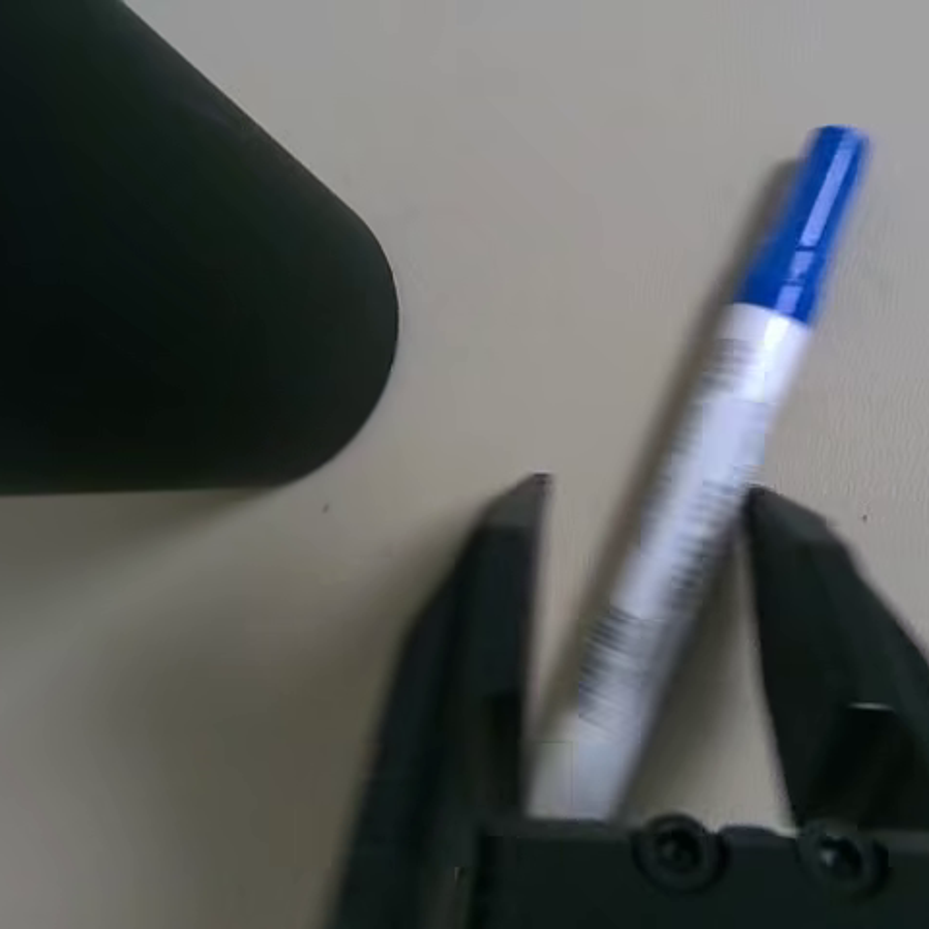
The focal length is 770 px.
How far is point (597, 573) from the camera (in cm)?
13.9
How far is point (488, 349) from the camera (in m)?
0.146
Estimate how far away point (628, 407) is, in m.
0.139
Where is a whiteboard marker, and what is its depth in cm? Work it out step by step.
Location: (589, 755)
Opposite edges: (665, 460), (744, 493)
Apparent span = sqrt((744 - 665)^2 + (493 - 460)^2) = 86 px
Physical span: about 1.4 cm
Distance = focal length * physical span / apparent span = 770 * 1.4 / 86 = 12.5 cm
